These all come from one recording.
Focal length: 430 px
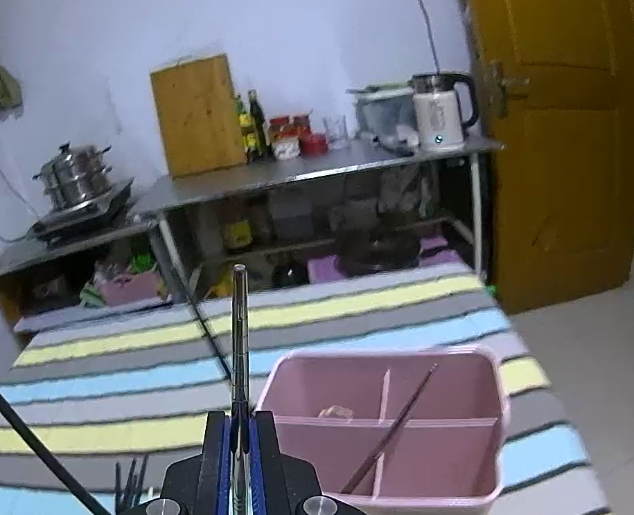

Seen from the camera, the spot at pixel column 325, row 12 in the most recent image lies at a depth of one hundred forty-six centimetres.
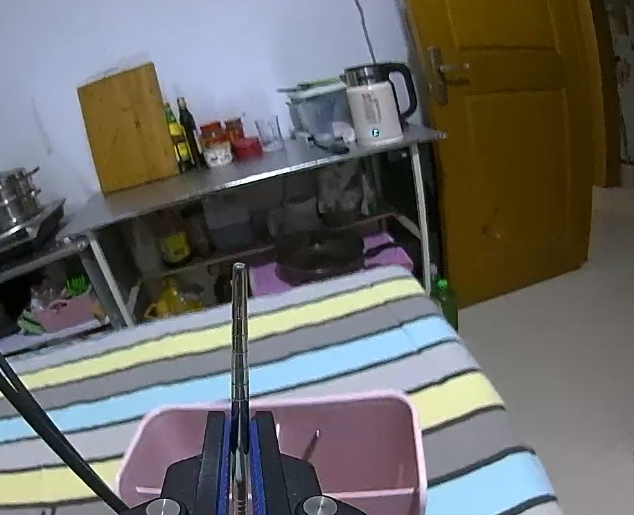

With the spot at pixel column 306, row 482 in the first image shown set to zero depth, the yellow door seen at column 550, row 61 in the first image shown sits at one hundred sixteen centimetres.
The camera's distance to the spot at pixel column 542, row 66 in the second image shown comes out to one hundred thirty-four centimetres.
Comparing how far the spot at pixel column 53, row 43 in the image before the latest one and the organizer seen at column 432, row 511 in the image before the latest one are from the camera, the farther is the spot at pixel column 53, row 43 in the image before the latest one.
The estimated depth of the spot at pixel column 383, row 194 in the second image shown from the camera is one hundred sixty-five centimetres.
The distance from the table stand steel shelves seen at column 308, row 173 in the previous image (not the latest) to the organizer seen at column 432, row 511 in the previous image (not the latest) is one hundred fourteen centimetres.
